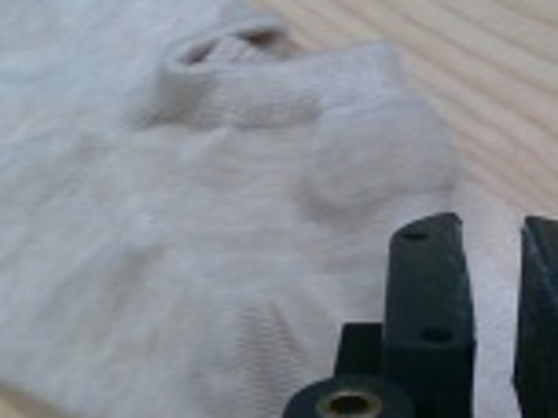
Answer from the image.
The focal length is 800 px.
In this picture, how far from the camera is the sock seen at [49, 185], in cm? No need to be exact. Roughly 13 cm.
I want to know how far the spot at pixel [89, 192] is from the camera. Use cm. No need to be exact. Somewhere near 13 cm.
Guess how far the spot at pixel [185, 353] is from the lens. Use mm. 107 mm, roughly.
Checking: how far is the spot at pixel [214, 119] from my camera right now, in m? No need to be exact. Roughly 0.15 m.
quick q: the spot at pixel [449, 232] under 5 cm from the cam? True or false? False.
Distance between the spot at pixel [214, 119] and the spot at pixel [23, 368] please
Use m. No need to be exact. The distance is about 0.05 m.
